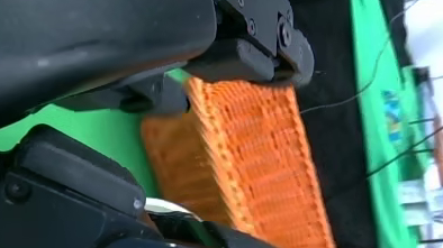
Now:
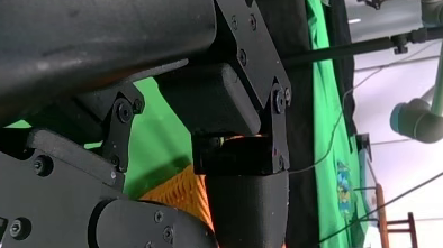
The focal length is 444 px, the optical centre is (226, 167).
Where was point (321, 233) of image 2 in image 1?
[369, 166]
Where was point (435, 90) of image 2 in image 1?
out of view
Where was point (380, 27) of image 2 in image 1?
out of view
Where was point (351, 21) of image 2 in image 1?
out of view
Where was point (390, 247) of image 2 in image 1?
out of view
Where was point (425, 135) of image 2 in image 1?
out of view
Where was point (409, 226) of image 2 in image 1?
out of view
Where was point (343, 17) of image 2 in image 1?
out of view
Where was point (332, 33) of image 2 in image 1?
out of view
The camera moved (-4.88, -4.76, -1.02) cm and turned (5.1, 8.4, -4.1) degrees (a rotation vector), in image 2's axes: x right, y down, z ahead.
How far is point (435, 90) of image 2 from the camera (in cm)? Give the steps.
In image 1: out of view, so can't triangulate
Depth ≈ 137.7 cm
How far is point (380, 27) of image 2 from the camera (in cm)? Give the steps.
In image 1: out of view, so can't triangulate
Depth ≈ 156.3 cm
